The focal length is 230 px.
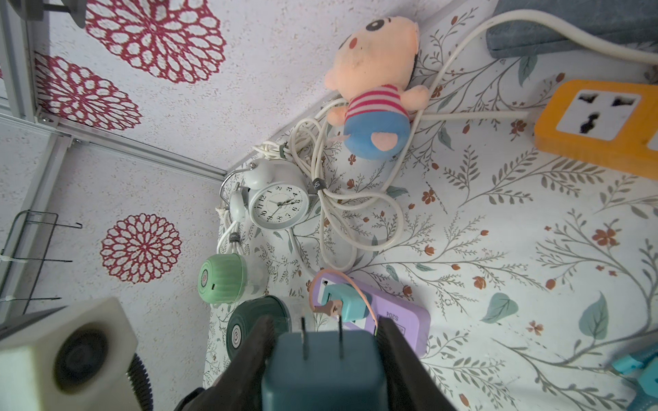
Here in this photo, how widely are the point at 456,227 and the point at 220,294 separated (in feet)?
1.270

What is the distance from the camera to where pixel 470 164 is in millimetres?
261

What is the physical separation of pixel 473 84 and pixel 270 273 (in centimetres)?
44.7

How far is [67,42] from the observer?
0.376 metres

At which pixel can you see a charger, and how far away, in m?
(320, 370), 0.079 m

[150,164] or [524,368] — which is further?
[150,164]

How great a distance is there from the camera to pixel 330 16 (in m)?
0.361

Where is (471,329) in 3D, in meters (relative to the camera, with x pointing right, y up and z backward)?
(0.146, -0.121, -0.231)

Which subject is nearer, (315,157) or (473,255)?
(473,255)

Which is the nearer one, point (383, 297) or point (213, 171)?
point (383, 297)

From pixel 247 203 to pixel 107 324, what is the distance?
28.9cm

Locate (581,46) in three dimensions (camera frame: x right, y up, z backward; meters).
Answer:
(0.238, 0.134, -0.213)

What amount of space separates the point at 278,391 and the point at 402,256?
249mm

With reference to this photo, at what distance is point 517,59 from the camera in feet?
0.820

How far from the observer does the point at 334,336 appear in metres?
0.093

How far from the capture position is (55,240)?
0.500 meters

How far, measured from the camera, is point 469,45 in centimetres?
28.8

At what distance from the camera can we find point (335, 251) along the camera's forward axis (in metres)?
0.370
